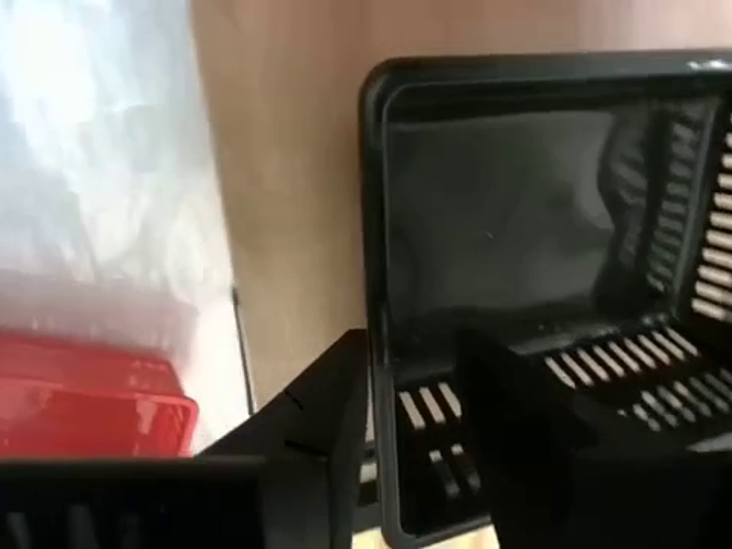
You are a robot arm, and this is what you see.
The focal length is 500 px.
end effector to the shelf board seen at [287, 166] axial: 1.7 inches.
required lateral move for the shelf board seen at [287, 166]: Left.
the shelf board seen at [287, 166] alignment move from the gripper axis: 1.4 inches to the left, then 1.4 inches up.
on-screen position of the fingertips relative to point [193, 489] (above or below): Above.
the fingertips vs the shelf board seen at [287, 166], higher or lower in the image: Lower.
